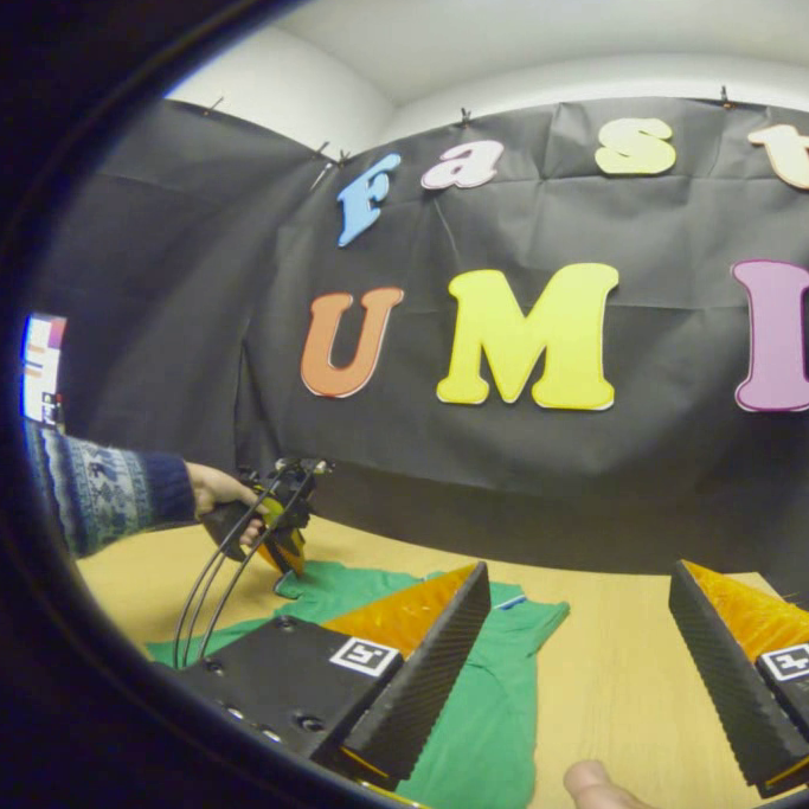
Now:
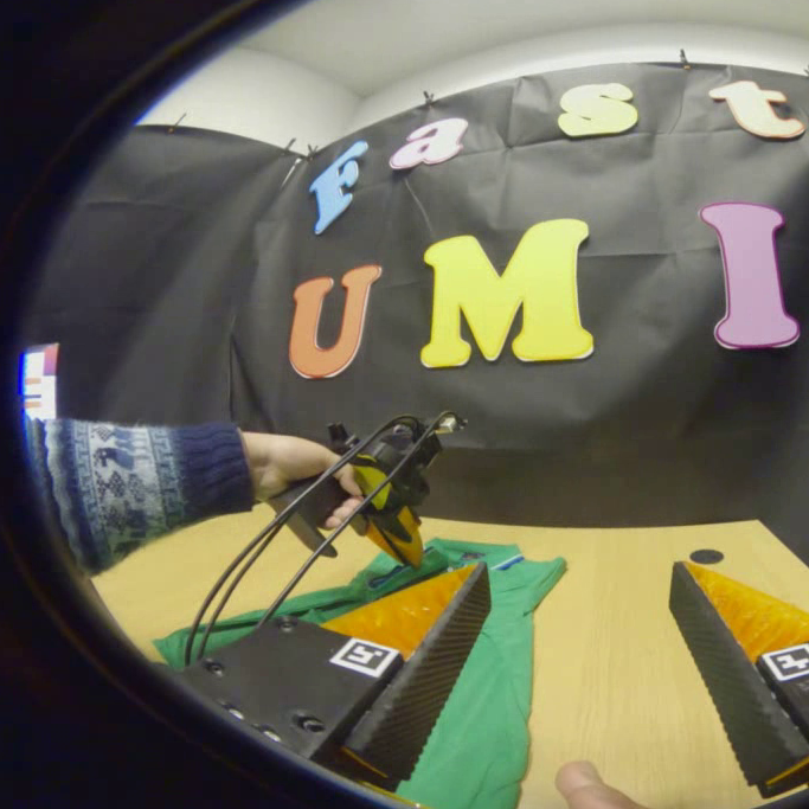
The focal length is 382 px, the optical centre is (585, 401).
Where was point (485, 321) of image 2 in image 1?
[506, 362]
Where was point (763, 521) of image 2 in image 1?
[763, 574]
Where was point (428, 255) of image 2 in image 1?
[452, 285]
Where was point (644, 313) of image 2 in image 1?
[668, 369]
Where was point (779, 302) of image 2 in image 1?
[801, 366]
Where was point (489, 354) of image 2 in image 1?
[508, 396]
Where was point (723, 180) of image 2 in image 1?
[755, 233]
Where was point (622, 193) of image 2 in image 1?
[654, 240]
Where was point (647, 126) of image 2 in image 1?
[683, 168]
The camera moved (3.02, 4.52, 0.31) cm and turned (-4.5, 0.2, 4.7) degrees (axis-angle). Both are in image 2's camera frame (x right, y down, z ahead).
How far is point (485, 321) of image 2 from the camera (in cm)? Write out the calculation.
Match in image 1: (506, 362)
Lens distortion: too large to triangulate
Depth by eye ~ 69.4 cm
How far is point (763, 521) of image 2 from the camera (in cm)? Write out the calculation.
Match in image 1: (763, 574)
Lens distortion: too large to triangulate
Depth by eye ~ 65.7 cm
